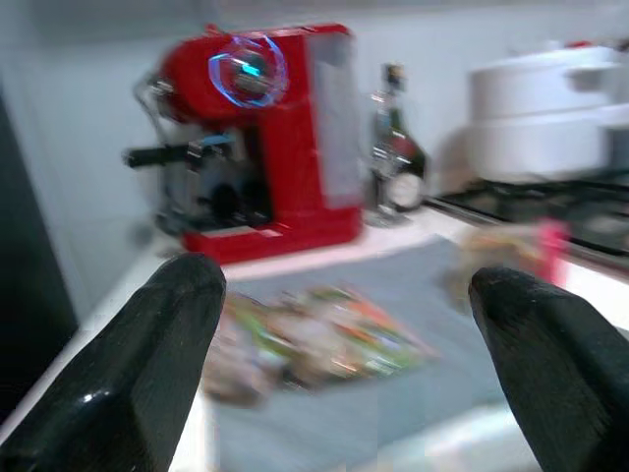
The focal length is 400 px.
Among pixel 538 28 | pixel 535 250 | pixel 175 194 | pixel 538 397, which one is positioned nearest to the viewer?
pixel 538 397

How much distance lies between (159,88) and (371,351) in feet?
1.36

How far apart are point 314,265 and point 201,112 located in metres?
0.23

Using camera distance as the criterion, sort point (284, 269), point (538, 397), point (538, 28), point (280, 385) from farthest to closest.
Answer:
point (538, 28) > point (284, 269) > point (280, 385) > point (538, 397)

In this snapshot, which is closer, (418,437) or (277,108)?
(418,437)

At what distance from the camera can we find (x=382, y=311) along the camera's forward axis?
0.30 metres

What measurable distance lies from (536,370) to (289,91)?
1.529 ft

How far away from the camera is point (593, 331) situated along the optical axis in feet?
0.21

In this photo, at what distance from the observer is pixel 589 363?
0.06m

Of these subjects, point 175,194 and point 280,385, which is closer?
point 280,385

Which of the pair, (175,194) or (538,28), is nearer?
(175,194)

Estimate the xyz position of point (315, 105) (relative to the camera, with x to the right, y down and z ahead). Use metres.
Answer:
(-0.001, -0.164, 0.501)

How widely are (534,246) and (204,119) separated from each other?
383 millimetres

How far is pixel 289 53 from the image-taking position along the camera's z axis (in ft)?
1.57

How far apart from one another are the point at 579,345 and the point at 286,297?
0.27 meters

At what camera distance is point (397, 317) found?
0.32m

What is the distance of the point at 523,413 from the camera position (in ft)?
0.26

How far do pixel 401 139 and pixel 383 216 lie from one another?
13.0cm

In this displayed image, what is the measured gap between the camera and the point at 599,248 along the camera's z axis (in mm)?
388

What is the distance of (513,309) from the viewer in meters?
0.08

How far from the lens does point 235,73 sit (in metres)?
0.47

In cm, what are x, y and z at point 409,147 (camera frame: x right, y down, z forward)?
(15.0, -14.4, 65.1)

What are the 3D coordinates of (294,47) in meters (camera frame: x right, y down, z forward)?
(-0.027, -0.226, 0.477)
